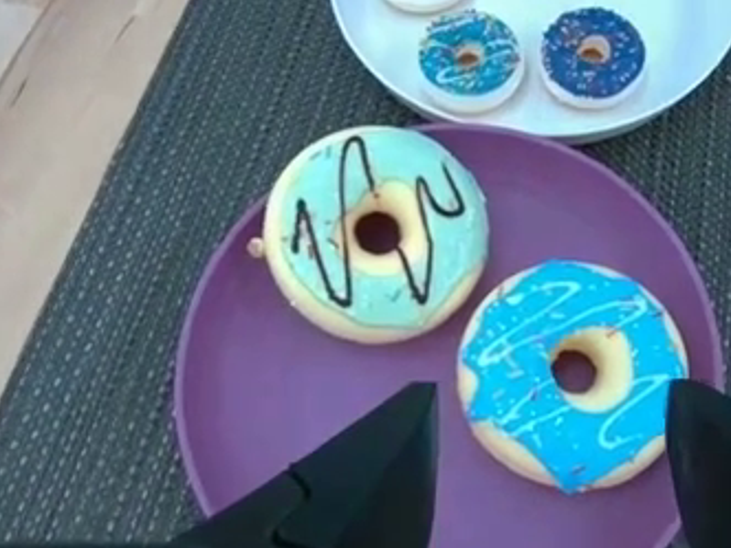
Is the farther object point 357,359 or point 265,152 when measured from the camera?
point 265,152

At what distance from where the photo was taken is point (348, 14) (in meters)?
0.338

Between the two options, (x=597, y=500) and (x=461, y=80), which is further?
(x=461, y=80)

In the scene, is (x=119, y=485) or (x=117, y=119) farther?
(x=117, y=119)

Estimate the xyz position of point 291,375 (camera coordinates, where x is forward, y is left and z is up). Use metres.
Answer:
(0.280, 0.027, -0.039)

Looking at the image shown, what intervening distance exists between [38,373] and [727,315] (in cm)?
27.7

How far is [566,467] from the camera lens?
224mm

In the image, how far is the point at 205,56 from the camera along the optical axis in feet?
1.192

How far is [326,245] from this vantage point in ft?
0.862

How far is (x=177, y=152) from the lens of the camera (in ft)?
1.120

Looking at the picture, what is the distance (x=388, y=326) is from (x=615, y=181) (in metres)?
0.107

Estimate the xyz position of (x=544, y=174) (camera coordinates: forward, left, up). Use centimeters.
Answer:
(28.8, -7.4, 4.1)

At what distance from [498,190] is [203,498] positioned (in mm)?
162

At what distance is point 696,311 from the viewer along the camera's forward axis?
0.246m

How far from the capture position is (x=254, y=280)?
0.288 metres

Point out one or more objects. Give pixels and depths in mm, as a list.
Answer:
- purple plate (223, 408): 271 mm
- blue donut (571, 373): 250 mm
- mint donut (375, 232): 277 mm

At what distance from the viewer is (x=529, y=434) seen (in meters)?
0.229

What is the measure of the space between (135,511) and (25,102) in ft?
0.665
